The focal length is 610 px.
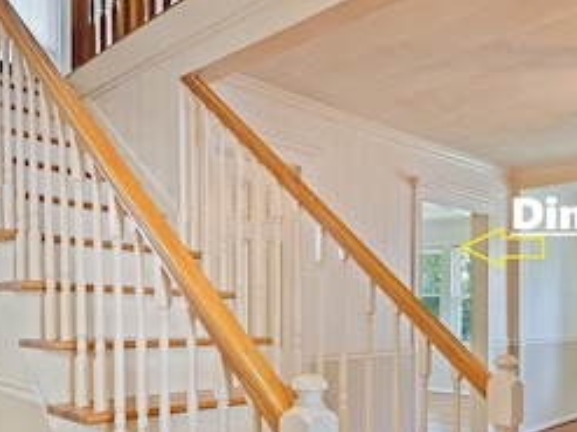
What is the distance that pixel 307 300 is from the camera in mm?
3744

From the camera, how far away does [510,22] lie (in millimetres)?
2752

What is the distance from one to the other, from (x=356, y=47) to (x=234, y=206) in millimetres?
978

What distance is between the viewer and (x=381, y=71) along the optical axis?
11.2ft

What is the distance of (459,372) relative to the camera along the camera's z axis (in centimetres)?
185

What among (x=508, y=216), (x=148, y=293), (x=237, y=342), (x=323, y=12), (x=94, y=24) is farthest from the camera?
(x=508, y=216)

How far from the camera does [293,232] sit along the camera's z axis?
8.72ft

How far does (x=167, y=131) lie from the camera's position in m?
3.14

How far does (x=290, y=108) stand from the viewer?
3901mm

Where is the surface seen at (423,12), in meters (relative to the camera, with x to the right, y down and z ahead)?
(0.60, -0.84, 2.73)

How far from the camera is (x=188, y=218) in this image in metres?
3.02

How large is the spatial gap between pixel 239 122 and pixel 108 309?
3.18ft

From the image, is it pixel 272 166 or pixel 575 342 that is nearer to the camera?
pixel 272 166

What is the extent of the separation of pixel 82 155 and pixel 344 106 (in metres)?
2.16

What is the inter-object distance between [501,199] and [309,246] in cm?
251

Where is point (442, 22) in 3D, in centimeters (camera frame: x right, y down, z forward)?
(70, -83, 280)

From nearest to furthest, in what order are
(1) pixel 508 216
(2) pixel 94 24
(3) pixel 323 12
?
(3) pixel 323 12 < (2) pixel 94 24 < (1) pixel 508 216

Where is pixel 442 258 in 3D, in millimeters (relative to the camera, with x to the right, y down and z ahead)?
(1951, 553, 7463)

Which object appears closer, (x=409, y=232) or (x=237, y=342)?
(x=237, y=342)

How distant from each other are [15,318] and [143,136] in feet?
4.02

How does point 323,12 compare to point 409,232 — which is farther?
point 409,232

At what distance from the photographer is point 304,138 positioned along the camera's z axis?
12.9 ft

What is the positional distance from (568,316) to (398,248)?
3076mm
